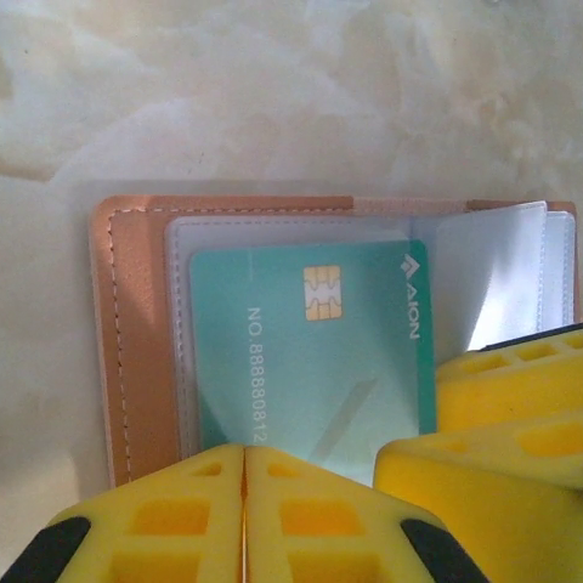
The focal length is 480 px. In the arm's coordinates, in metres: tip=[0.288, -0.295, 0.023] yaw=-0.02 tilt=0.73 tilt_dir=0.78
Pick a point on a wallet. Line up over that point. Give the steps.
Wallet: at (145, 343)
Where the gripper would land: (223, 458)
Offset right in the picture ≈ -0.019 m
Offset up in the picture ≈ 0.026 m
Picture right, in the arm's axes = (cos(yaw), sin(yaw)) = (cos(-0.02), sin(-0.02)) = (1.000, -0.020)
Picture up, in the arm's axes = (-sin(yaw), cos(yaw)) = (0.020, 1.000)
Move = offset right × picture right + offset up × picture up = -0.019 × (1.000, -0.020) + 0.026 × (0.020, 1.000) = (-0.018, 0.026) m
Target = tip + move = (0.288, -0.295) + (-0.018, 0.026) = (0.270, -0.269) m
Length of the move = √((-0.018)² + 0.026²) = 0.032 m
Lined up already (within 0.02 m)? 0.032 ≥ 0.02, so no
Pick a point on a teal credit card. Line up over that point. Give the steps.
Teal credit card: at (315, 364)
Where the gripper would land: (223, 458)
Offset right in the picture ≈ 0.013 m
Offset up in the picture ≈ 0.021 m
Picture right, in the arm's axes = (cos(yaw), sin(yaw)) = (cos(-0.02), sin(-0.02)) = (1.000, -0.020)
Picture up, in the arm's axes = (-sin(yaw), cos(yaw)) = (0.020, 1.000)
Move = offset right × picture right + offset up × picture up = 0.013 × (1.000, -0.020) + 0.021 × (0.020, 1.000) = (0.013, 0.021) m
Target = tip + move = (0.288, -0.295) + (0.013, 0.021) = (0.301, -0.274) m
Length of the move = √(0.013² + 0.021²) = 0.025 m
Lined up already (within 0.02 m)? 0.025 ≥ 0.02, so no
